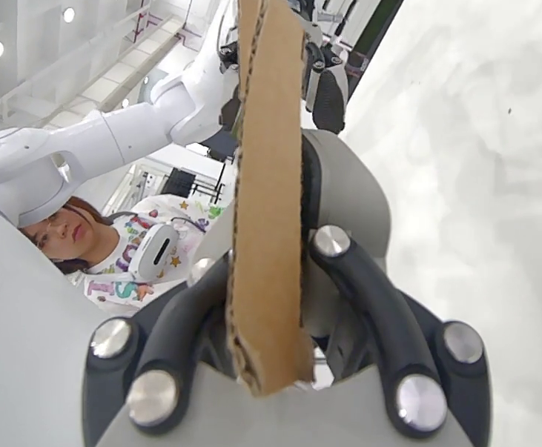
How far away from the viewer does pixel x=512, y=124 sit? Tell me briefly. -> Around 10.1 inches.
How far from the camera would you say pixel x=379, y=8 is? Tell me briefly. -> Close to 39.7 inches.
Am I right that pixel x=423, y=196 is closer to the camera than pixel x=351, y=320, or not? Yes or no? -> No.
